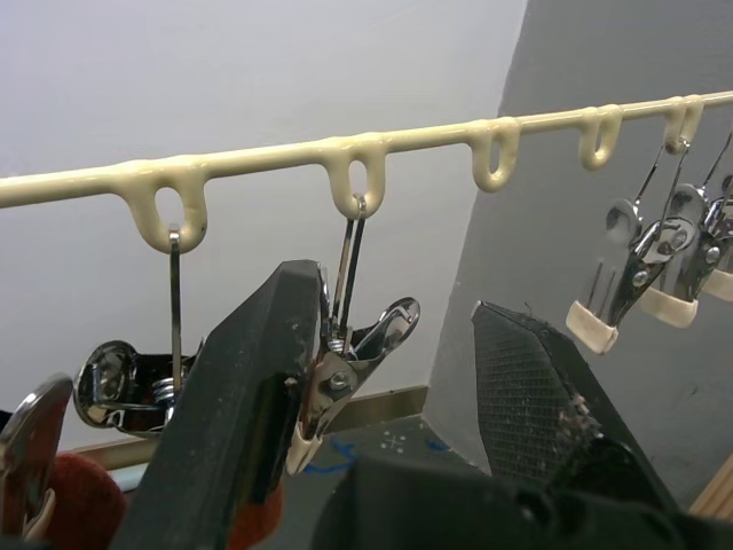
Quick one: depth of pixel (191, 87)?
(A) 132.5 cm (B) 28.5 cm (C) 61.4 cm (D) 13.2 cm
C
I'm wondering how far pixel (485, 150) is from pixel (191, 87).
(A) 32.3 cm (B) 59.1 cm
B
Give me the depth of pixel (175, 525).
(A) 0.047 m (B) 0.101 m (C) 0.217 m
A
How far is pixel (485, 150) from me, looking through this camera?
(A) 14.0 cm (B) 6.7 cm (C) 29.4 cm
A
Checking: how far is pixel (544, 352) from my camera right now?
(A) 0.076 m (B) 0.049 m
A
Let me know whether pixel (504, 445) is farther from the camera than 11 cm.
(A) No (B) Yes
A
